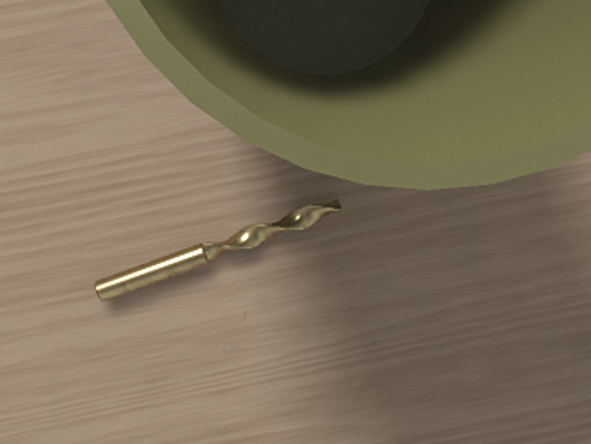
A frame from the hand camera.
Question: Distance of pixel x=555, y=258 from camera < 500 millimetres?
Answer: Yes

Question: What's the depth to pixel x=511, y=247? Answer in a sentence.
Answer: The camera is 197 millimetres from pixel x=511, y=247.

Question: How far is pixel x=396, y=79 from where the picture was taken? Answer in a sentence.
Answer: The depth is 155 millimetres.

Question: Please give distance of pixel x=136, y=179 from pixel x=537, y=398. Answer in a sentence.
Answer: My estimate is 119 millimetres.

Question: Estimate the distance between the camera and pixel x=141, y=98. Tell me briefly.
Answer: About 183 millimetres.

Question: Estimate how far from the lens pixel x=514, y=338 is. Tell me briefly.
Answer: Around 201 millimetres.

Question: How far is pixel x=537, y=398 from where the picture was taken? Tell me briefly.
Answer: 205 millimetres.

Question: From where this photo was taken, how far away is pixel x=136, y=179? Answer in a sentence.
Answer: I'd estimate 186 millimetres.

